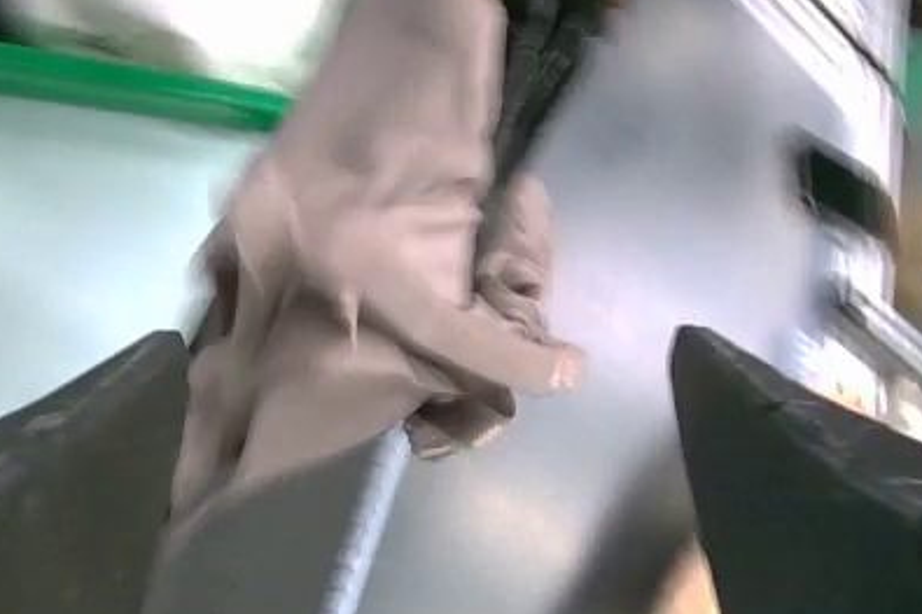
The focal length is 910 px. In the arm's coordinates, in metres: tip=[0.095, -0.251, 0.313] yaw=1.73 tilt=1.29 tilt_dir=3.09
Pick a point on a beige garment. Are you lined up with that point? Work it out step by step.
Beige garment: pixel (355, 328)
Going straight down, the gripper lands at: (344, 364)
Error right in the image ~ 0.002 m
Error up in the image ~ 0.007 m
Image right, in the arm's axes = (cos(yaw), sin(yaw)) = (cos(1.73), sin(1.73)) = (-0.159, 0.987)
Image up, in the arm's axes = (-sin(yaw), cos(yaw)) = (-0.987, -0.159)
Move = error right * image right + error up * image up = 0.002 * (-0.159, 0.987) + 0.007 * (-0.987, -0.159) = (-0.007, 0.001) m
Goal = tip + move = (0.095, -0.251) + (-0.007, 0.001) = (0.088, -0.250) m
Distance to move = sqrt((-0.007)**2 + 0.001**2) = 0.007 m
Lined up (within 0.02 m)? 0.007 < 0.02, so yes
